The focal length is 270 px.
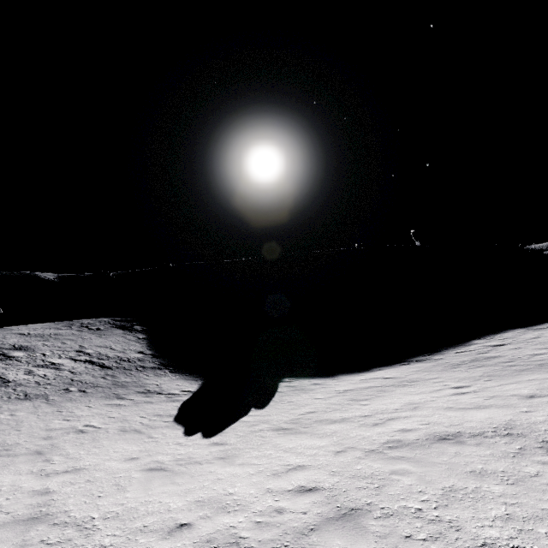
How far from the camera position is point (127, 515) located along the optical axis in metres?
5.13

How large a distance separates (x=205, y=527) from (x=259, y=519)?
2.97ft

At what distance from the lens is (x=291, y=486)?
5.69 m

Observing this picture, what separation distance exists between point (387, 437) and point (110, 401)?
43.9 feet

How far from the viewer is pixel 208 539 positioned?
4.29m

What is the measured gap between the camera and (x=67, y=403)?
13.3 meters

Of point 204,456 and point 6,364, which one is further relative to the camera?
point 6,364

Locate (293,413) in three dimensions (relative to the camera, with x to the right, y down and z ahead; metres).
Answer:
(0.79, 5.77, 11.30)

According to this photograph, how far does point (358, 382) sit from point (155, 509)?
40.0 ft

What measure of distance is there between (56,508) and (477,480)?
27.0 ft

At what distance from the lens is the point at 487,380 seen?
1165cm

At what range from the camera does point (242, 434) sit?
9.38 m

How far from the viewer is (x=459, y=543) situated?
369cm

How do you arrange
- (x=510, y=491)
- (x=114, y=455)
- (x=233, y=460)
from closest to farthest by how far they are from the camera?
(x=510, y=491) → (x=233, y=460) → (x=114, y=455)

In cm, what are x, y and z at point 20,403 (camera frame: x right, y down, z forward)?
(-1193, 610, 1288)

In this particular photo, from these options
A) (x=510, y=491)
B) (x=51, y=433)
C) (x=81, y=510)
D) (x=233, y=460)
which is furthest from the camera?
(x=51, y=433)

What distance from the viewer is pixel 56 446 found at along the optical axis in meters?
8.76

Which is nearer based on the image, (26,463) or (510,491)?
(510,491)

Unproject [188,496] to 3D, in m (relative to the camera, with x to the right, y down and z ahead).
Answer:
(-1.78, 4.63, 5.71)

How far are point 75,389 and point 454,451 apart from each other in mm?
17954

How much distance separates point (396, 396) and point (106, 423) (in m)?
12.0

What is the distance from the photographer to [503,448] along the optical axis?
6148 millimetres
